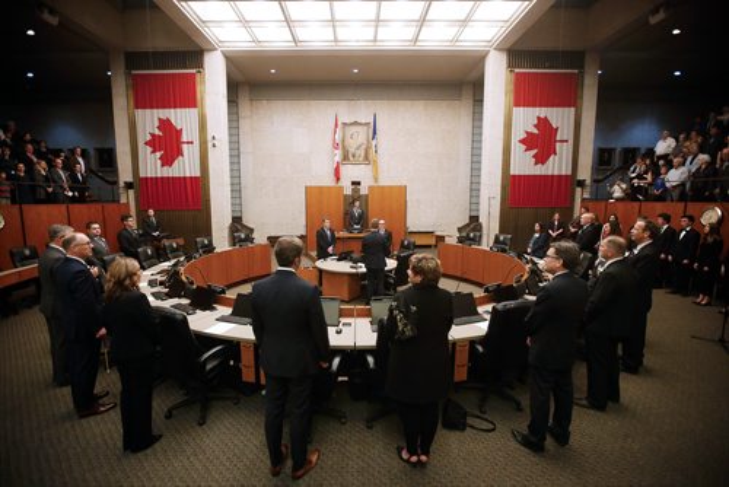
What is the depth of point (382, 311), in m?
3.917
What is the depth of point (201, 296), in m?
4.398
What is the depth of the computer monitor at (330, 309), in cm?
390.8
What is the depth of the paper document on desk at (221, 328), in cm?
373.8
